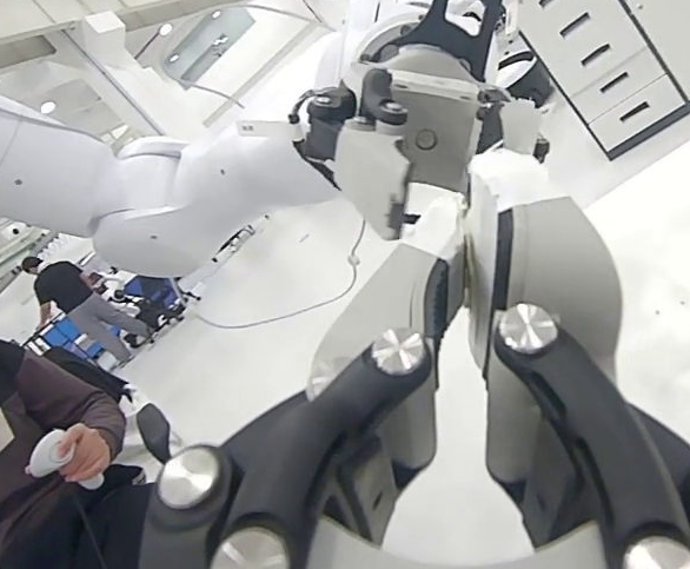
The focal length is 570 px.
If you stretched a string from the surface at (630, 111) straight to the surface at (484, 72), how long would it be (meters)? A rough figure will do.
~2.3 metres
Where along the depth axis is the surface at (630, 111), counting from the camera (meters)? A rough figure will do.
~2.2 metres
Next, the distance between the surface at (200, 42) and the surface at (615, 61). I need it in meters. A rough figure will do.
~4.7 metres
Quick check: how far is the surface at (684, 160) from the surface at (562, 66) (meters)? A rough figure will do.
~2.0 metres
